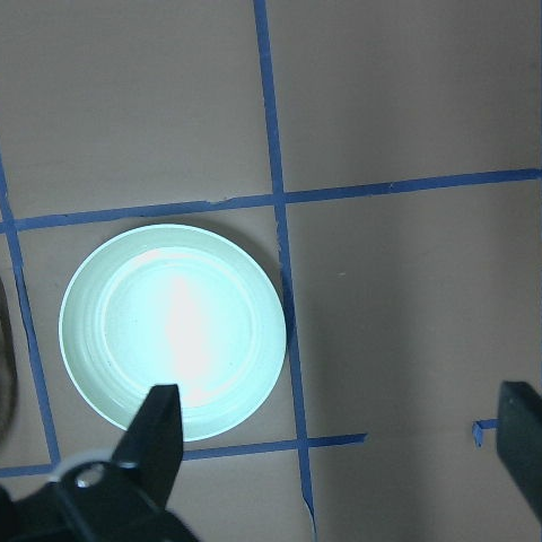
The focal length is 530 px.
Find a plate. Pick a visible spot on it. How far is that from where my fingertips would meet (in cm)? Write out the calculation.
Where the fingertips would meet: pixel (338, 397), depth ≈ 15.9 cm
Plate: pixel (167, 305), depth ≈ 47.3 cm
Forward = object depth − fingertip depth = 47.3 − 15.9 = 31.4 cm
Right of the fingertips ≈ -13.0 cm
Down from the fingertips ≈ -0.6 cm
Straight-line distance = √(forward² + right² + down²) = √(31.4² + (-13.0)² + (-0.6)²) = 34.0 cm
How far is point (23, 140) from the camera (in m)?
0.448
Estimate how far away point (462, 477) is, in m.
0.522
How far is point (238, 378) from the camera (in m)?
0.485
